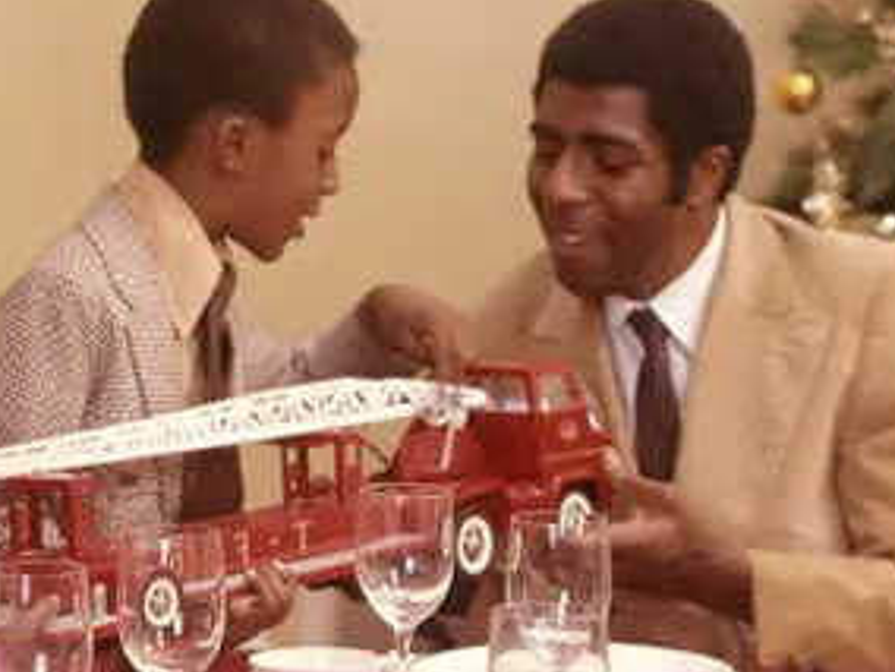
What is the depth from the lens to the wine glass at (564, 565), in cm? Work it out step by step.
Edge pixels: (560, 509), (560, 607)
Actual size across the line of sight ≈ 6.8 cm
Size in the image = 607 − 509 = 98 px
Focal length ≈ 2890 px
Distance from the camera = focal length × actual size ÷ size in the image = 2890 × 6.8 ÷ 98 = 200.5 cm
